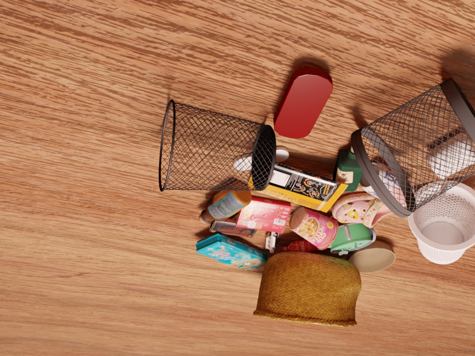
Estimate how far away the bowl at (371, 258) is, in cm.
146.0
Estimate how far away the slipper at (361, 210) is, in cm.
125.5
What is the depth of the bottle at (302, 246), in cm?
140.2
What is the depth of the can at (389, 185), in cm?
117.1
